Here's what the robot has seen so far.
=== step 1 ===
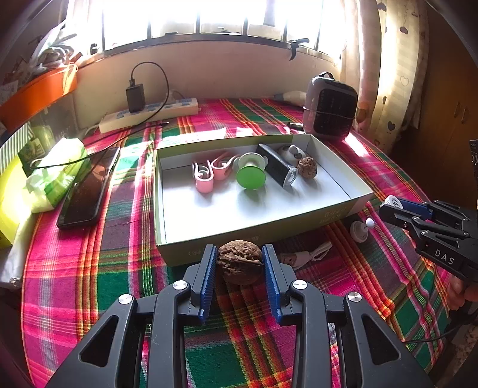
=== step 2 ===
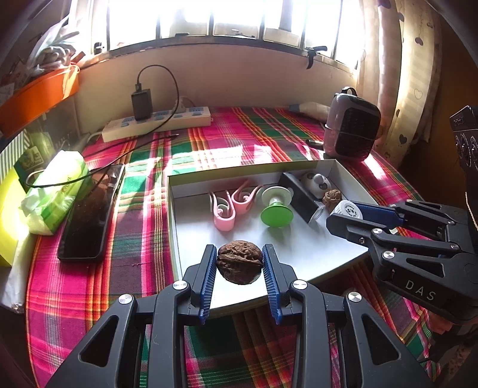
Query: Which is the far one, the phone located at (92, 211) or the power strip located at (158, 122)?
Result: The power strip
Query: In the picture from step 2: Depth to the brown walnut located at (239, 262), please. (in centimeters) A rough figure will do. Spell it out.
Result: Eleven centimetres
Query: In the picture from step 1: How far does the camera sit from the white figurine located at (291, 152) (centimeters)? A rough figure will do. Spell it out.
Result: Twenty-five centimetres
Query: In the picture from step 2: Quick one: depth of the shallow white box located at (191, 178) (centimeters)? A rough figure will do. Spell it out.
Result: Twenty centimetres
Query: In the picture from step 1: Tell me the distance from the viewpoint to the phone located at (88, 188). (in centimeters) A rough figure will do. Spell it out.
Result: Twenty centimetres
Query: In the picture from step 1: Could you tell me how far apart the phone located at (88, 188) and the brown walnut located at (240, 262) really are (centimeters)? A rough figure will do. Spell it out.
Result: Twenty-four centimetres
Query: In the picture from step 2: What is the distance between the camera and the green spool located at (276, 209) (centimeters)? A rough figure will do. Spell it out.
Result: Eighteen centimetres
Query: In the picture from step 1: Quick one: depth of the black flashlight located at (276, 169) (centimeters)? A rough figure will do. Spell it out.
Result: Twenty-three centimetres
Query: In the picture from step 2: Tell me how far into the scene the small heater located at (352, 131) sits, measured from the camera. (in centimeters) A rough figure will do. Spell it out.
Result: Twenty-seven centimetres
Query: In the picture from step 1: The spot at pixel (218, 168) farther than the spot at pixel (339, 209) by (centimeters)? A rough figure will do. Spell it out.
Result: Four centimetres
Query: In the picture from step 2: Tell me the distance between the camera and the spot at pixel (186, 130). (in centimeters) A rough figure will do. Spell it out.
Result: Thirty-five centimetres
